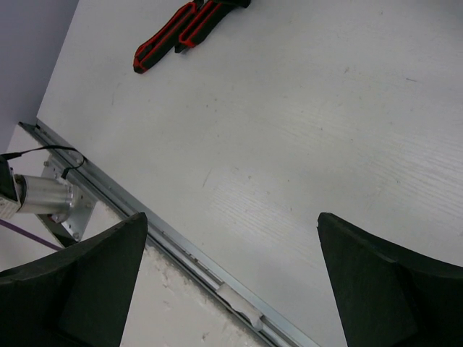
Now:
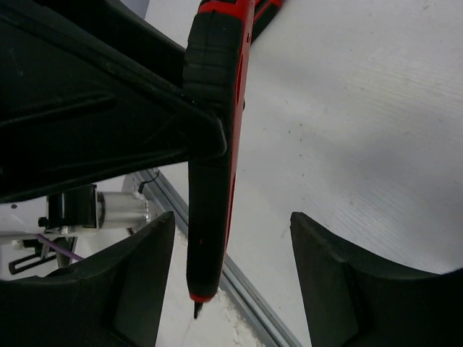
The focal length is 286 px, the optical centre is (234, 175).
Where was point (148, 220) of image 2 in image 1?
[72, 206]
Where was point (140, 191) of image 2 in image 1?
[64, 177]
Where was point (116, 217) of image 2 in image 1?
[36, 200]
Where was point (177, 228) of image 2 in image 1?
[105, 204]
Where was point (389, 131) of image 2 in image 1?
[274, 97]
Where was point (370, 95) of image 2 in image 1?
[261, 74]
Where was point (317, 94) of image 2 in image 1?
[227, 77]
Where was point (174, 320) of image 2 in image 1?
hidden
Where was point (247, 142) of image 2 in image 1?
[173, 118]
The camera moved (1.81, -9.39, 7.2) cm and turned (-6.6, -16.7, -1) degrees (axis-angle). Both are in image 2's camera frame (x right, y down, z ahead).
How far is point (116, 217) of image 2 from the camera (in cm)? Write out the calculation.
Match in image 1: (36, 200)
Lens distortion: small
With the camera's turn undone = (36, 200) rotated by (6.6, 16.7, 1) degrees = (141, 163)
Parallax in y = 163 − 217 = -54 px
Pixels from centre = 163 − 175 = -12 px
Depth = (focal length × move down − pixels from centre × move ahead) / parallax = (286 × (-9.39) − (-12) × 7.2) / (-54) = (-2685.54 − (-86.4)) / (-54) = -2599.14 / (-54) = 48.1 cm
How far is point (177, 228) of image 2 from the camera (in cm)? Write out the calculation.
Match in image 1: (105, 204)
Lens distortion: small
With the camera's turn undone = (105, 204) rotated by (6.6, 16.7, 1) degrees = (196, 168)
Parallax in y = 168 − 228 = -60 px
Pixels from centre = 168 − 175 = -7 px
Depth = (focal length × move down − pixels from centre × move ahead) / parallax = (286 × (-9.39) − (-7) × 7.2) / (-60) = (-2685.54 − (-50.4)) / (-60) = -2635.14 / (-60) = 43.9 cm
